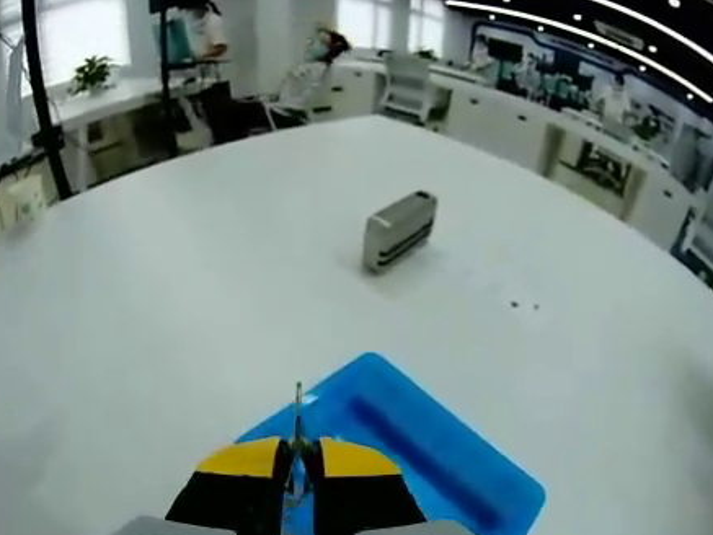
What's the camera's distance to point (402, 72)? Measure in cm. Format: JSON -> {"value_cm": 256.1}
Along the camera's optical axis, how much farther is point (374, 75) than point (498, 364)? Measure in cm. Format: JSON -> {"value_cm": 242.0}
Say which is nearer to the lens: point (480, 247) or point (411, 372). Format: JSON -> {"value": "point (411, 372)"}
